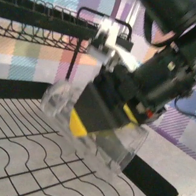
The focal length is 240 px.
Input: how much distance between gripper fingers and the tumbler at [127, 146]
Output: 19.9 centimeters.
Input: gap between jaw tips and the rack at [25, 170]?
Output: 33.3 centimeters.
